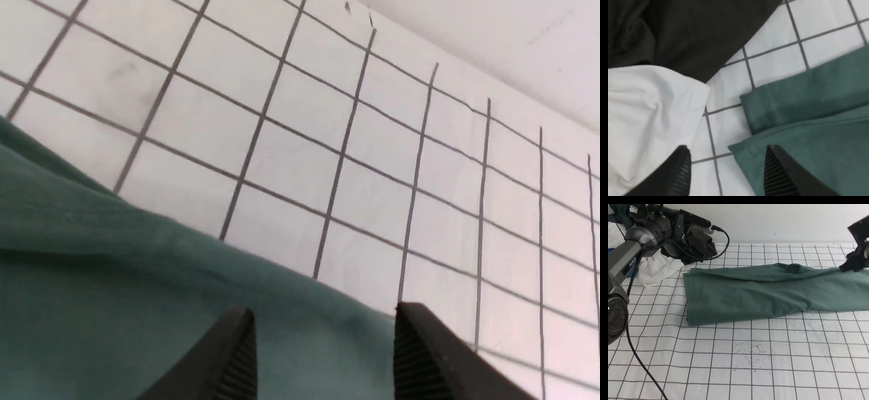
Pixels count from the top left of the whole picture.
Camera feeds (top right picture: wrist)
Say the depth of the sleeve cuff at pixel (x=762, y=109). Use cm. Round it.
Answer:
21 cm
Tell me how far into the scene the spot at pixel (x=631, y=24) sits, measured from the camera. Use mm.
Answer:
185 mm
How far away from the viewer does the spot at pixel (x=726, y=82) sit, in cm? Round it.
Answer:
22 cm
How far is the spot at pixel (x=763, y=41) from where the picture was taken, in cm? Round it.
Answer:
22 cm
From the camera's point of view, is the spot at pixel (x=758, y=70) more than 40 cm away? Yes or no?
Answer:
no
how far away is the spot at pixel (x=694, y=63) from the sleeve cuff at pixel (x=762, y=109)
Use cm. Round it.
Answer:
7 cm
